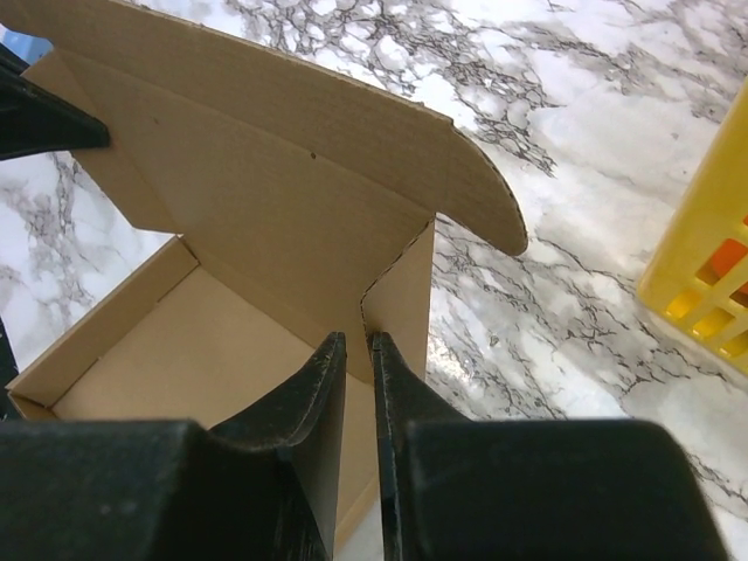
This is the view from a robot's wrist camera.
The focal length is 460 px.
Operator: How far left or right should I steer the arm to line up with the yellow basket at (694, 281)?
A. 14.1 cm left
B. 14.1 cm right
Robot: B
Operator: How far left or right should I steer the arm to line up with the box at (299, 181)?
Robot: 2.0 cm left.
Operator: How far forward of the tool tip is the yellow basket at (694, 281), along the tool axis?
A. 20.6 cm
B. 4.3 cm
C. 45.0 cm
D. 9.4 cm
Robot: B
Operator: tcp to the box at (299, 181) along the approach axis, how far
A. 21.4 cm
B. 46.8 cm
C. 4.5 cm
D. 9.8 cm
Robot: C
